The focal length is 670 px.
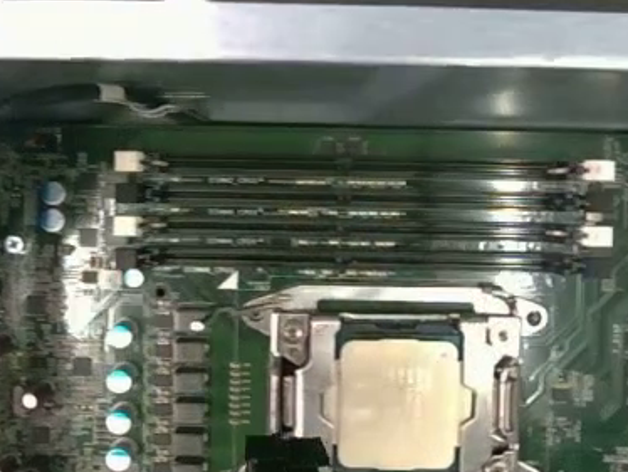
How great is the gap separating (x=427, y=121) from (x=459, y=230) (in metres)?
0.040

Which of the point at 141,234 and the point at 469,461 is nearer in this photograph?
the point at 141,234

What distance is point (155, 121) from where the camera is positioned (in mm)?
210

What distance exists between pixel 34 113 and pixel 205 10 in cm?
14.5

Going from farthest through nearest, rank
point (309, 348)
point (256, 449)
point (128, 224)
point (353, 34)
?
point (309, 348), point (128, 224), point (256, 449), point (353, 34)

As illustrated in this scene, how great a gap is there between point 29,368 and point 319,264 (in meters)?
0.107

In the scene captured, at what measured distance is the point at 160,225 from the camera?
21.9 cm

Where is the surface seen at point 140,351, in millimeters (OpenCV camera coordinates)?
(-60, 40, 226)

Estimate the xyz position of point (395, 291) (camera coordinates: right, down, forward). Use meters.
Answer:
(0.027, 0.019, 0.231)

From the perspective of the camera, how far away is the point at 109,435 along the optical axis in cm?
22.6

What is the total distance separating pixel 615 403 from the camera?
0.243 metres

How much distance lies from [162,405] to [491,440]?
0.112 m

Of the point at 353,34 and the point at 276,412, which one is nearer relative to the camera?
the point at 353,34

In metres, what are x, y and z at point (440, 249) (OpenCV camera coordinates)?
(0.043, 0.004, 0.232)

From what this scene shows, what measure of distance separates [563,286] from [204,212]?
126mm

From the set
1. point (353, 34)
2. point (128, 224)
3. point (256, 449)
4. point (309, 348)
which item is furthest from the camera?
point (309, 348)

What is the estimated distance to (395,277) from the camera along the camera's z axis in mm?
231

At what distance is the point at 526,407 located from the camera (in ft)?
0.788

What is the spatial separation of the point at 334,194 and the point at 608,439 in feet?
0.421

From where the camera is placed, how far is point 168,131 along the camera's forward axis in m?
0.221

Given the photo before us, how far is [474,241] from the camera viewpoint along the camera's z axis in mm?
233

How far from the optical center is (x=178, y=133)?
0.222 metres

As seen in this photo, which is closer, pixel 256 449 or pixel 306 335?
pixel 256 449
